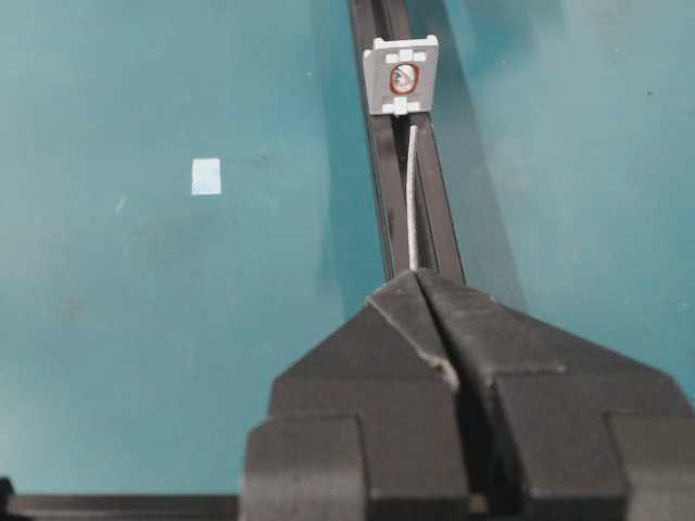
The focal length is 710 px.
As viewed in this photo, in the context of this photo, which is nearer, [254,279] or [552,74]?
[254,279]

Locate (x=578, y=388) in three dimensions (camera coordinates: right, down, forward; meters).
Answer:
(0.028, 0.014, 0.083)

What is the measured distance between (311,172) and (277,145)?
0.063ft

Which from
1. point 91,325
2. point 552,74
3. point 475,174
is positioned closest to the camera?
point 91,325

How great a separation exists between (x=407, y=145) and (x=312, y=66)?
9.3 centimetres

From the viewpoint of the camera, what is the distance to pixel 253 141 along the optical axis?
27.5 centimetres

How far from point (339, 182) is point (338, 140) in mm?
22

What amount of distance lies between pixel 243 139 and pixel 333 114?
0.124 ft

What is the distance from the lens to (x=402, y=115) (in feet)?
0.764

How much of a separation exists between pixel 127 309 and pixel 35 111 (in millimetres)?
107

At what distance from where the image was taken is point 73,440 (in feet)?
0.682

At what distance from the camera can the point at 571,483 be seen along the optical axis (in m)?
0.070

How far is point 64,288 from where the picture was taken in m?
0.238

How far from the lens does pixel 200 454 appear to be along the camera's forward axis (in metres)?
0.206

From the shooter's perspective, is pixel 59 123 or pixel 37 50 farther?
pixel 37 50

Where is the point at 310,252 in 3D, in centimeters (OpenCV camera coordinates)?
(-1.2, -0.6, 24.6)

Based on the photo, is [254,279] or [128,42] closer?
[254,279]

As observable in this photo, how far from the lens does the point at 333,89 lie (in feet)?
0.958

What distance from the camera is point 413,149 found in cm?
21.4

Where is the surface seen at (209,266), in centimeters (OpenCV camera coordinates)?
(-4.6, -0.1, 24.3)

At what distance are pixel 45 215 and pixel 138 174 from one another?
0.036 meters

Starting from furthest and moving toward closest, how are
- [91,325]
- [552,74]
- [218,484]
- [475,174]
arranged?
1. [552,74]
2. [475,174]
3. [91,325]
4. [218,484]

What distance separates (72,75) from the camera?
0.973 feet
